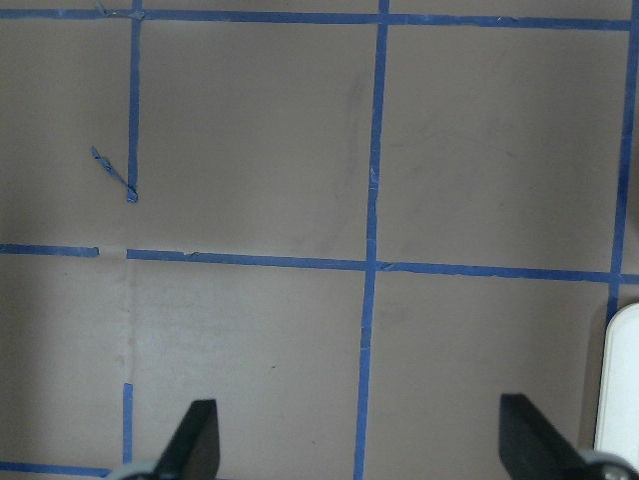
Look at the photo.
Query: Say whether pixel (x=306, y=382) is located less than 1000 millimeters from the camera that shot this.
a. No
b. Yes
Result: b
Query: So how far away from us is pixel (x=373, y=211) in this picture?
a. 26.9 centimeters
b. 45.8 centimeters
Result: b
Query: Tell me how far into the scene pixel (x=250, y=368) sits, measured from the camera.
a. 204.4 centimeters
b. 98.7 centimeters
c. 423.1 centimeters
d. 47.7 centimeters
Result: d
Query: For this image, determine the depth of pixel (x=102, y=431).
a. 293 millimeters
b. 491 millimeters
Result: b
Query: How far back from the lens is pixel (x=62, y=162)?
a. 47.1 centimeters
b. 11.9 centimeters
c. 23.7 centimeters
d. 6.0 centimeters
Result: a
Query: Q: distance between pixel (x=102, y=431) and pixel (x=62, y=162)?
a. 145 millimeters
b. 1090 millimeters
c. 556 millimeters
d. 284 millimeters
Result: d
